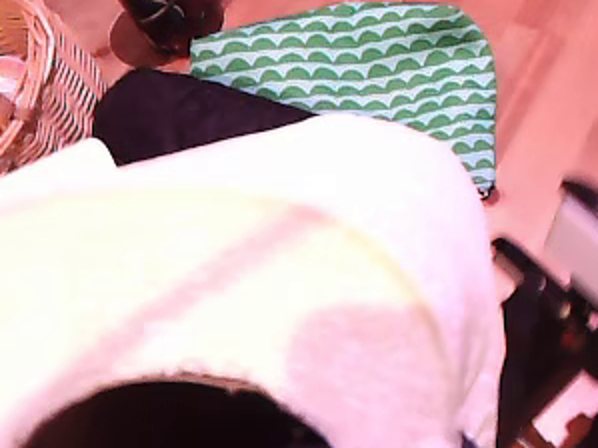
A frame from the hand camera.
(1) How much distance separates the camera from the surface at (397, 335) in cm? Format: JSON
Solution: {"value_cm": 11.1}
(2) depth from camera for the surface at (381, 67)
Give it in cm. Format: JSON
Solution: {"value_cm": 67.0}
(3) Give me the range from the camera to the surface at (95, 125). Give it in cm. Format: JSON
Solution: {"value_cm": 66.1}
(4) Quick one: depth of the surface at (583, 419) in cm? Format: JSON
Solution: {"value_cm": 52.7}
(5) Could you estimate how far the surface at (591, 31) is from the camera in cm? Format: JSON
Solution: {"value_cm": 68.1}
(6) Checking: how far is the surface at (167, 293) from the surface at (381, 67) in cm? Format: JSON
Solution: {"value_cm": 57.7}
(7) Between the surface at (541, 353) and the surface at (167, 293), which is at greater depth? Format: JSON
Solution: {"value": "surface at (541, 353)"}
